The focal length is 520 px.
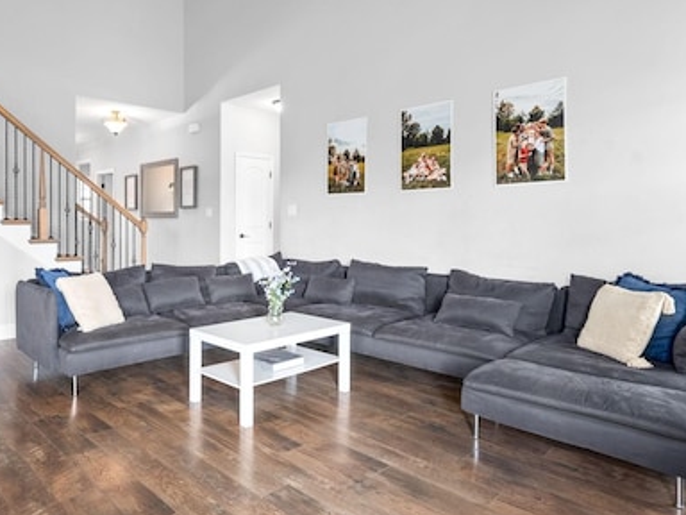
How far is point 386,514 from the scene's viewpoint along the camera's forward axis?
7.42 feet

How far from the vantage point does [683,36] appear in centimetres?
369

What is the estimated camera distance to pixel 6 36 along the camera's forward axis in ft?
17.4

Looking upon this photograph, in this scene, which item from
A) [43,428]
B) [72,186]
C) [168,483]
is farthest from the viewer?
[72,186]

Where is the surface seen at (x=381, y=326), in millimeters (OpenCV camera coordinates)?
(266, 520, 4172)

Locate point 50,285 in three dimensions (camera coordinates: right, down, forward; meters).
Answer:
(-2.15, 0.21, 3.54)

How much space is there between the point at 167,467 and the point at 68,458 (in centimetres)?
52

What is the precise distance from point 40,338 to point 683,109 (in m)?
4.64

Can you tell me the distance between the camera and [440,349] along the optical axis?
12.5 ft

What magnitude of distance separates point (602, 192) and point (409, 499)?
2763 millimetres

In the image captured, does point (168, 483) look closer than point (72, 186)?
Yes

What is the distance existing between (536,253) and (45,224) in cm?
456

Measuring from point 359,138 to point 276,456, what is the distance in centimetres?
356

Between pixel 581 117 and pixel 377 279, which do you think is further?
pixel 377 279

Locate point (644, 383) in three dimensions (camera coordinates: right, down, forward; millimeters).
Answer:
(1479, 618, 2950)

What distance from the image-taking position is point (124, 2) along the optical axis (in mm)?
6384

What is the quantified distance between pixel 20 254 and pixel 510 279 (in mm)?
4587

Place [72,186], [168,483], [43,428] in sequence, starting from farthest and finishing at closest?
[72,186] → [43,428] → [168,483]

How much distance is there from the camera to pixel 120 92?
21.2 feet

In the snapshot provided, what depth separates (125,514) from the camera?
2.08m

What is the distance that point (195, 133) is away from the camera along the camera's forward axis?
7.08 meters

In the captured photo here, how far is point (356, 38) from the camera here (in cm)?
532
